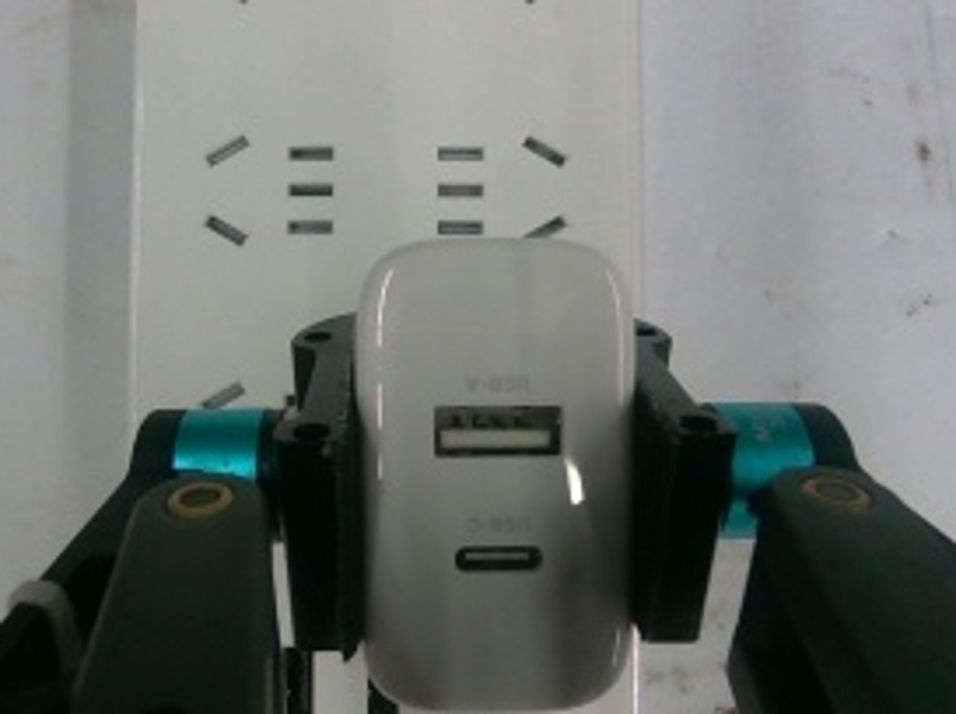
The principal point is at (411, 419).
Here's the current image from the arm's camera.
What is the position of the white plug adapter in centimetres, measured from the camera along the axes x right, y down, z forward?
[0.9, -1.2, 9.0]
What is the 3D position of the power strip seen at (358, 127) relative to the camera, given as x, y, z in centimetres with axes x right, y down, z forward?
[-0.9, -4.9, 12.9]
